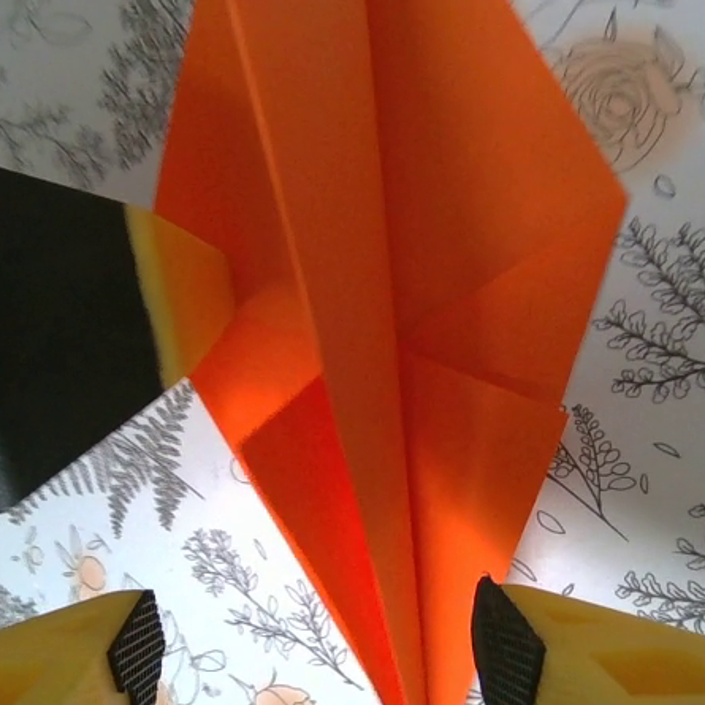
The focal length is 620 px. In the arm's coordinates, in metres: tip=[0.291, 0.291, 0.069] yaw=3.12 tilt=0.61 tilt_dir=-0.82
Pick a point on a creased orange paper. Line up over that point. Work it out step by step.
Creased orange paper: at (411, 205)
Spot straight below the gripper: (404, 544)
Gap right in the image ~ 0.000 m
Gap up in the image ~ 0.073 m
Image right, in the arm's axes = (cos(yaw), sin(yaw)) = (cos(3.12), sin(3.12)) = (-1.000, 0.022)
Image up, in the arm's axes = (-sin(yaw), cos(yaw)) = (-0.022, -1.000)
Move = gap right * image right + gap up * image up = 0.000 * (-1.000, 0.022) + 0.073 * (-0.022, -1.000) = (-0.002, -0.073) m
Target = tip + move = (0.291, 0.291) + (-0.002, -0.073) = (0.289, 0.218) m
Distance to move = sqrt((-0.002)**2 + (-0.073)**2) = 0.073 m
Lined up to begin with (within 0.02 m)? 0.073 >= 0.02, so no
